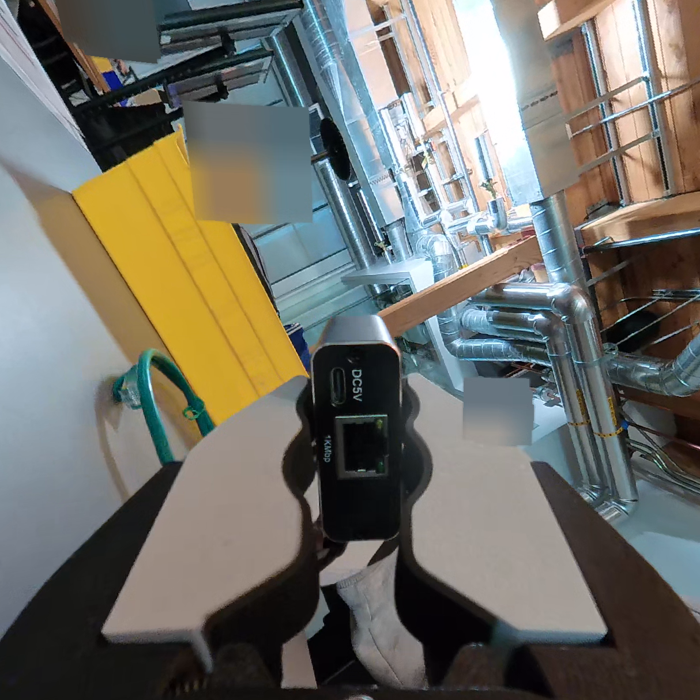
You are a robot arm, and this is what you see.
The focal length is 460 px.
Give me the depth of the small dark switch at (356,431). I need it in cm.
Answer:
About 11.2 cm.
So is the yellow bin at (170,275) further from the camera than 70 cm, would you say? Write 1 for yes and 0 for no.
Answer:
0
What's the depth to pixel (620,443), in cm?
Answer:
289.9 cm.
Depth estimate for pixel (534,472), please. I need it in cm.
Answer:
I'd estimate 8.6 cm.
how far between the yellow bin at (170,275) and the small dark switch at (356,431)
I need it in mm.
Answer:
The distance is about 353 mm.
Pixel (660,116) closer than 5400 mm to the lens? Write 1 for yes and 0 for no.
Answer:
1
